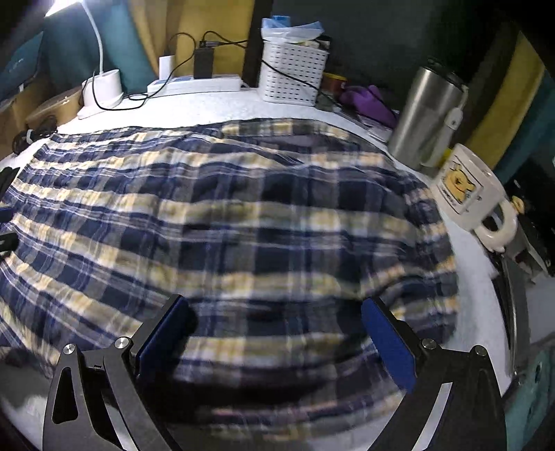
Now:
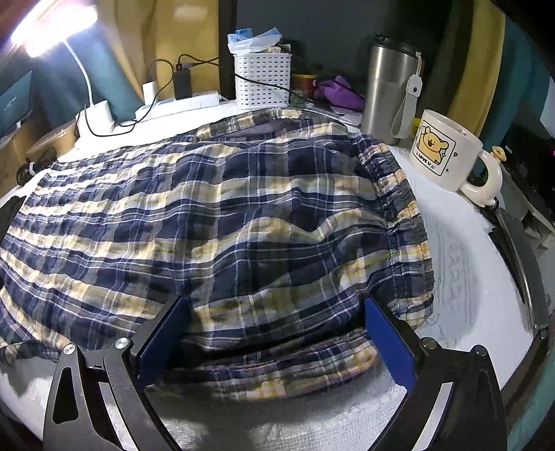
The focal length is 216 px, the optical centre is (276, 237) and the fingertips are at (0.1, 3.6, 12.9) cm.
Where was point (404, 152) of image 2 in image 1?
[427, 179]
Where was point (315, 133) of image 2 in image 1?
[363, 161]
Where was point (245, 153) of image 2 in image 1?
[289, 174]
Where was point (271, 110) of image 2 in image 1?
[314, 121]
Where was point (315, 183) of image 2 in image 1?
[363, 223]
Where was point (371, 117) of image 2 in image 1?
[402, 137]
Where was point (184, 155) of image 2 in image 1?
[211, 161]
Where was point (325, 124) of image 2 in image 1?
[374, 154]
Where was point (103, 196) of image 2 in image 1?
[106, 186]
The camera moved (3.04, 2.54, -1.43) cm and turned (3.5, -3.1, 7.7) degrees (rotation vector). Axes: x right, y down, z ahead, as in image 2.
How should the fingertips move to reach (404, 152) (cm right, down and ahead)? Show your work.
Match in image 1: (427, 179)
Lens distortion: too large to triangulate
Estimated depth: about 24.6 cm
Right of the camera: about 18.1 cm
Down from the camera: about -12.0 cm
From the fingertips = (right, down, depth) - fingertips = (18.1, -12.0, 24.6) - (0.1, 3.6, 12.9) = (18.0, -15.6, 11.7) cm
Would closing now pinch that exact spot? no
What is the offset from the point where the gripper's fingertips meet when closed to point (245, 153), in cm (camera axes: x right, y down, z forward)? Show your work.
Match in image 1: (289, 174)
Lens distortion: small
With the camera's turn undone = (289, 174) rotated by (-3.5, 3.1, -7.7) degrees = (293, 186)
Parallax in x = 293 - 245 = 48 px
Pixels from centre = 293 - 276 = 17 px
Depth = (focal length * move right - pixels from centre * move ahead) / parallax = (216 * 3.04 - 17 * (-1.43)) / 48 = (656.64 - (-24.31)) / 48 = 680.95 / 48 = 14.2 cm
Right of the camera: about -2.2 cm
Down from the camera: about -5.9 cm
From the fingertips = (right, down, depth) - fingertips = (-2.2, -5.9, 14.2) - (0.1, 3.6, 12.9) = (-2.3, -9.5, 1.3) cm
Would closing now pinch that exact spot? no
